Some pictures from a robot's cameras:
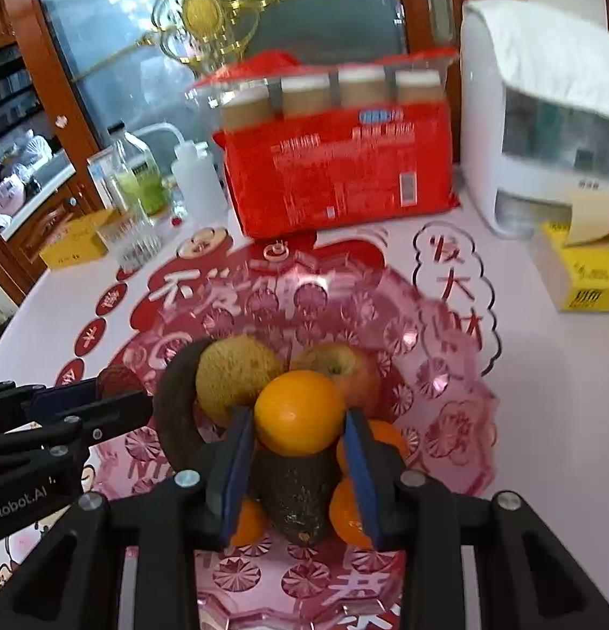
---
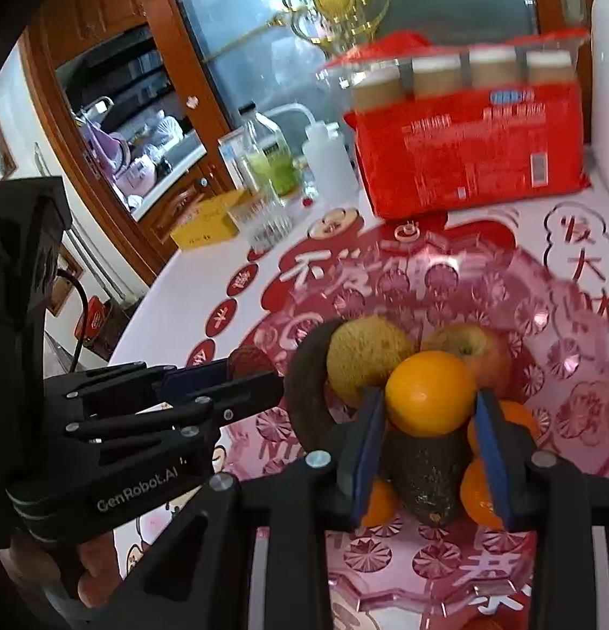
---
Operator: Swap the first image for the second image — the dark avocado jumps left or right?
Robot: Right.
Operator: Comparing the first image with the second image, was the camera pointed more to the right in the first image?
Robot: Yes.
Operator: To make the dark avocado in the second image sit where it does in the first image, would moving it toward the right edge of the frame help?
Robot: No.
